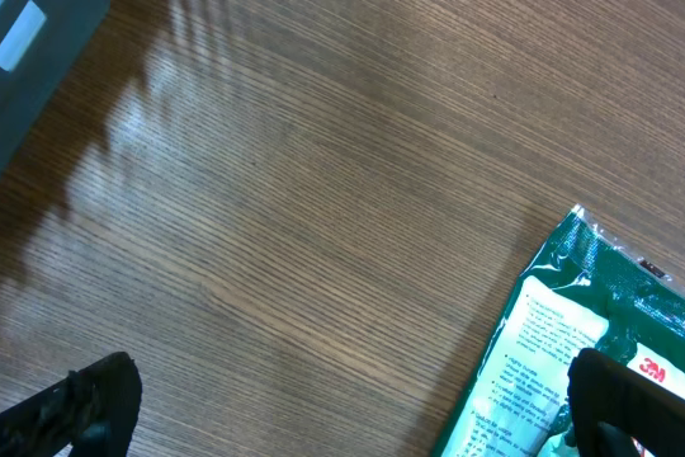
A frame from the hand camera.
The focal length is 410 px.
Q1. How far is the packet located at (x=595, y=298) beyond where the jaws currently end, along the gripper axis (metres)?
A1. 0.118m or so.

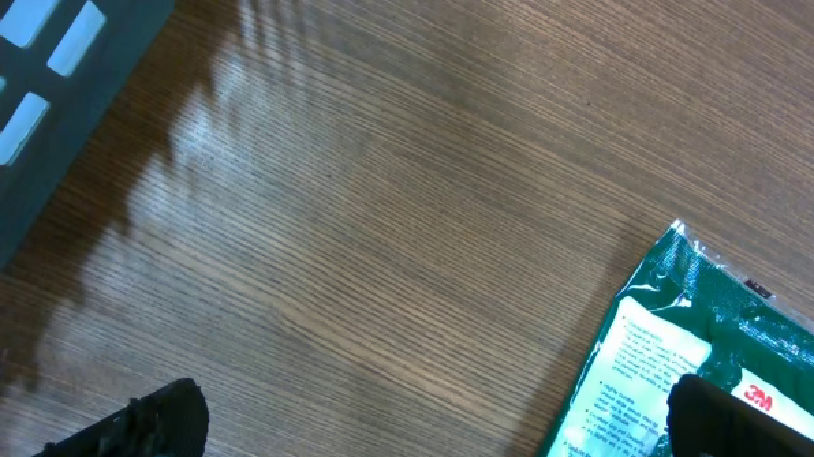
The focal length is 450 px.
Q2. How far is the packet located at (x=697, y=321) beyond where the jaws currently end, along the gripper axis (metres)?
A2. 0.118m or so.

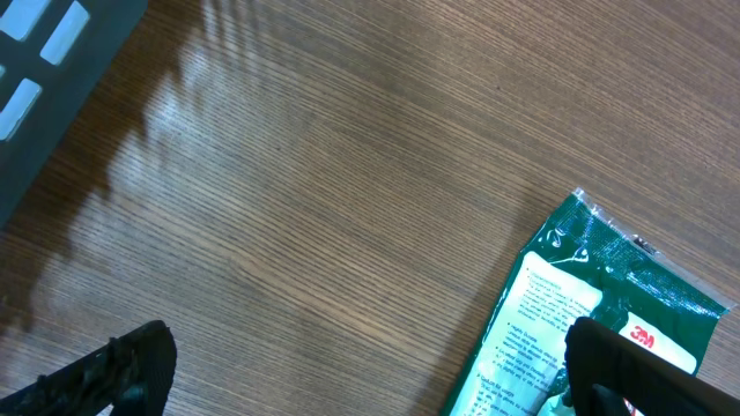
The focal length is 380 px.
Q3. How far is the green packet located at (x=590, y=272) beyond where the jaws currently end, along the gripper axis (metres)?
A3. 0.118m or so.

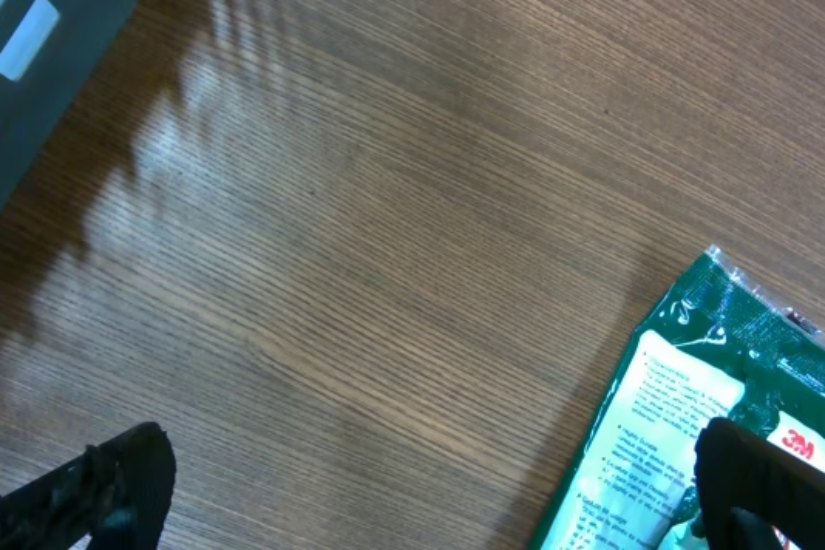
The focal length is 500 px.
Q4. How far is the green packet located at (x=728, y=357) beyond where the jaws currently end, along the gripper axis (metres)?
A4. 0.118m or so.

